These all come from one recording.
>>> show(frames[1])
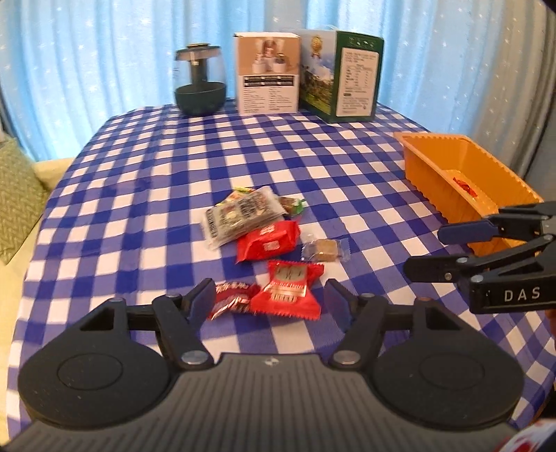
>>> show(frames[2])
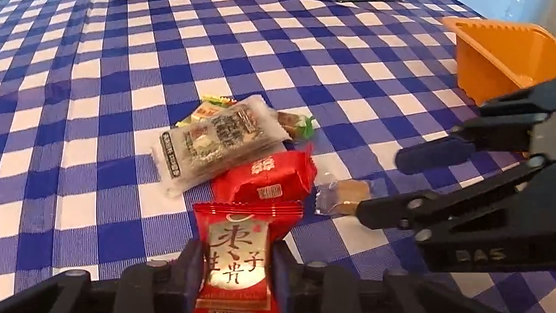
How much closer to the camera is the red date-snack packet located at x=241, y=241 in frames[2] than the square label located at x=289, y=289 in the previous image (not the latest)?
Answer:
4.2 cm
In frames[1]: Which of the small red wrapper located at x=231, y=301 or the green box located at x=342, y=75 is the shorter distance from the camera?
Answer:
The small red wrapper
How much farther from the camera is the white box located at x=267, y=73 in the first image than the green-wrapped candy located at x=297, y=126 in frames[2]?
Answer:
22.9 cm
